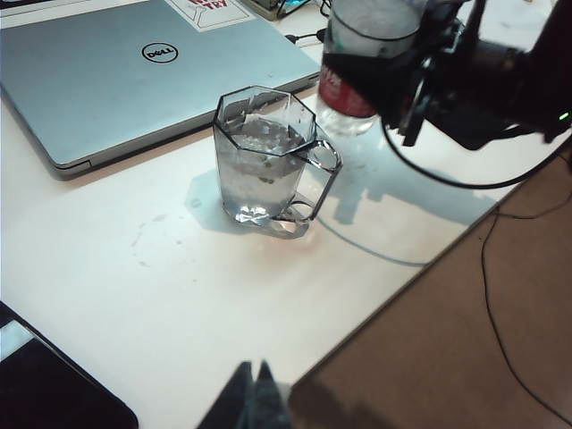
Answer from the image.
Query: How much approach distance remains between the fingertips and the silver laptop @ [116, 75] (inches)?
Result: about 15.2 inches
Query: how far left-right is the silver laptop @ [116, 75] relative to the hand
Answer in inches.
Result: left by 7.2 inches
